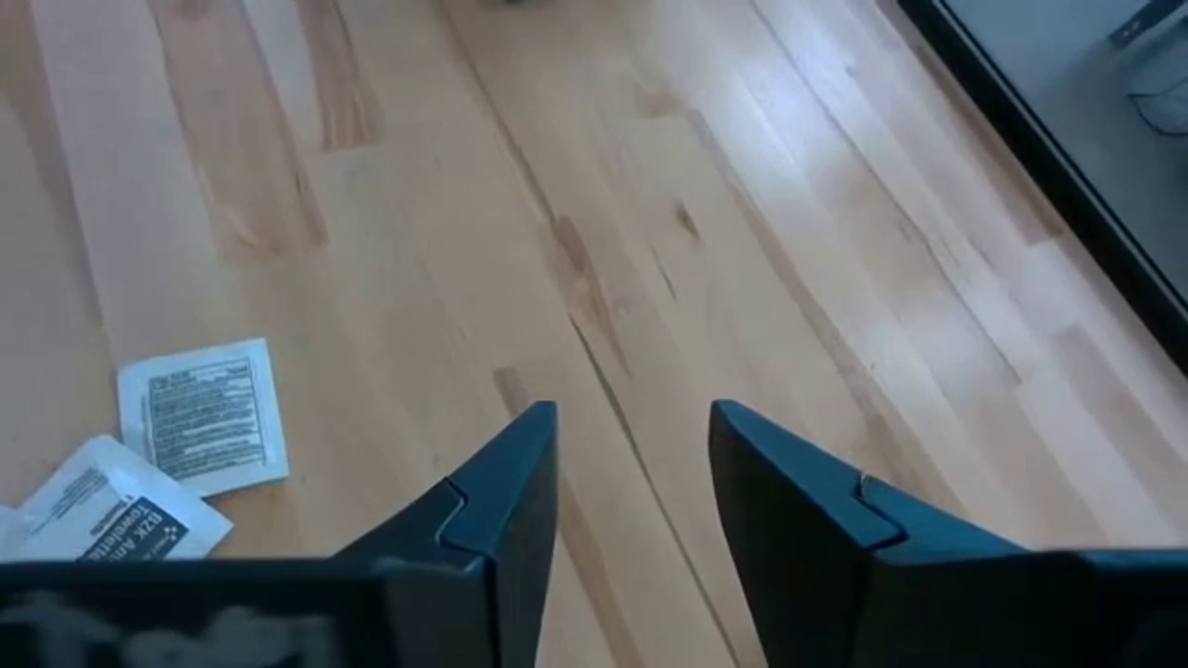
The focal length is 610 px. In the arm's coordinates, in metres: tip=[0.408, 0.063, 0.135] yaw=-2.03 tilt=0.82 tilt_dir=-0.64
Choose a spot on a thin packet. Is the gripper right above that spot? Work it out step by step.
Thin packet: at (108, 513)
Where the gripper would land: (546, 533)
Error right in the picture: about -0.149 m
Error up in the picture: about 0.000 m
Picture right, in the arm's axes = (cos(yaw), sin(yaw)) = (cos(-2.03), sin(-2.03)) = (-0.443, -0.896)
Picture up, in the arm's axes = (-sin(yaw), cos(yaw)) = (0.896, -0.443)
Move = error right * picture right + error up * picture up = -0.149 * (-0.443, -0.896) + 0.000 * (0.896, -0.443) = (0.066, 0.134) m
Target = tip + move = (0.408, 0.063) + (0.066, 0.134) = (0.474, 0.197) m
Distance to move = sqrt(0.066^2 + 0.134^2) = 0.149 m
Lined up (within 0.02 m)? 0.149 >= 0.02, so no
